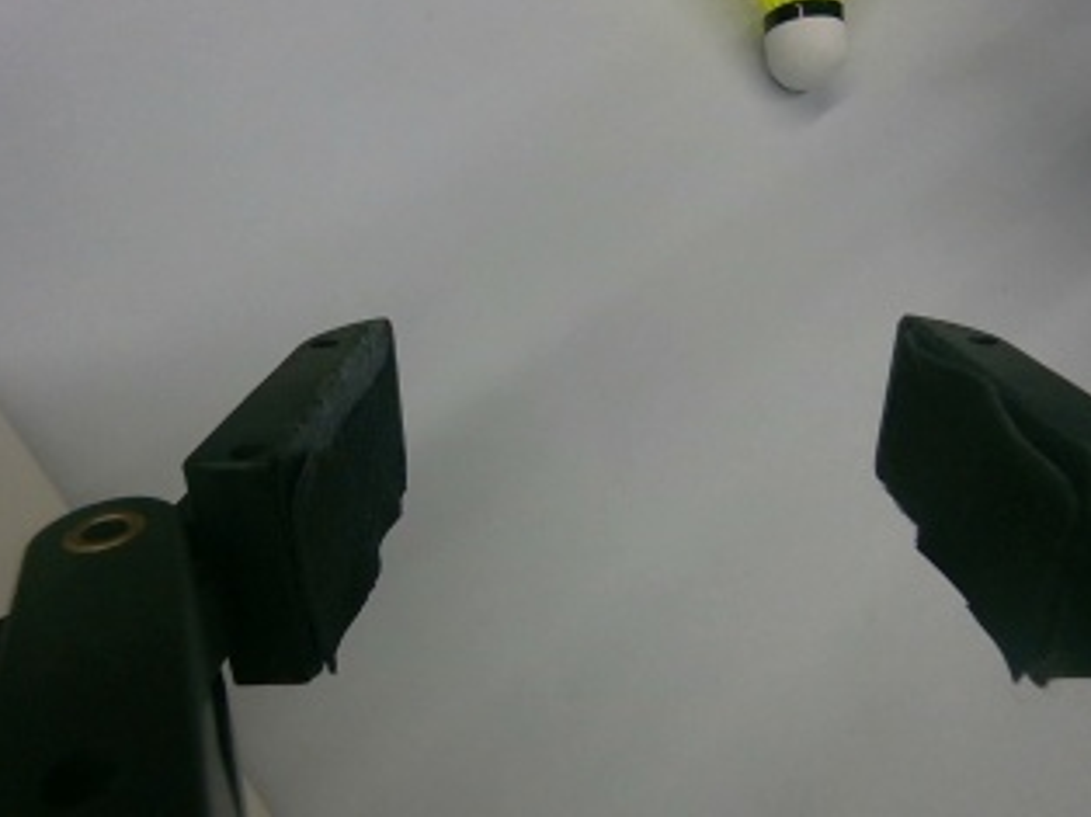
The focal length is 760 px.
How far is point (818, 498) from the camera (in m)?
0.231
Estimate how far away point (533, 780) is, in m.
0.200
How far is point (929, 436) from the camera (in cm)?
9.4
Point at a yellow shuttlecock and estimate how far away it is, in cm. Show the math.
Location: (818, 29)
Endpoints: (766, 37), (846, 31)
Span in pixels = sqrt((846 - 766)^2 + (37 - 31)^2) = 80 px
True span ≈ 2.5 cm
Depth = focal length * true span / span in pixels = 760 * 2.5 / 80 = 23.8 cm
